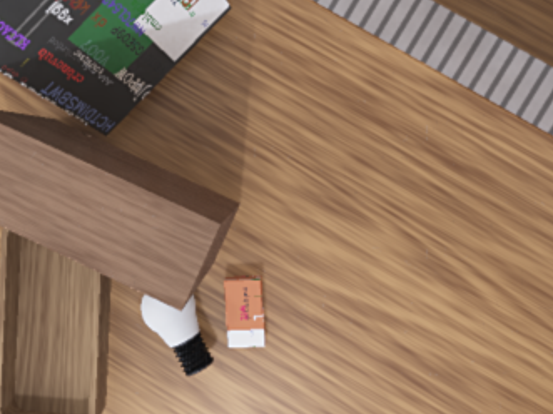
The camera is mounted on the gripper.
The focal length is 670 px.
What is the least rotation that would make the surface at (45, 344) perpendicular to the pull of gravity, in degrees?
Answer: about 0 degrees
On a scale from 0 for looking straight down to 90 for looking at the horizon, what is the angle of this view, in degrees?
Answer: about 4 degrees
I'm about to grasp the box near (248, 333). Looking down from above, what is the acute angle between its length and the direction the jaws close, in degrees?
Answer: about 86 degrees
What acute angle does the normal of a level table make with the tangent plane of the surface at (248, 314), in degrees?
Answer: about 90 degrees
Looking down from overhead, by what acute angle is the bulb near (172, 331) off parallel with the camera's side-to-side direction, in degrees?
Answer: about 62 degrees
